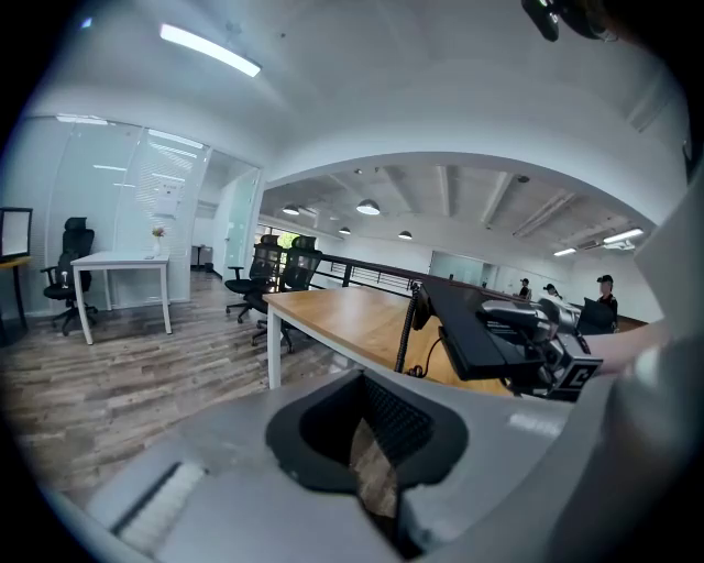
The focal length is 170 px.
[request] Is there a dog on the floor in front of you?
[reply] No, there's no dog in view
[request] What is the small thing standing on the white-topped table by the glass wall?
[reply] A vase of flowers
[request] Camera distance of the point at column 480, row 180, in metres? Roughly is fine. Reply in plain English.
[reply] The distance from the camera to the point at column 480, row 180 is 3.0 metres.
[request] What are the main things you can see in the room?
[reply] Tables, black office chairs, people, ceiling lights, glass walls, a railing
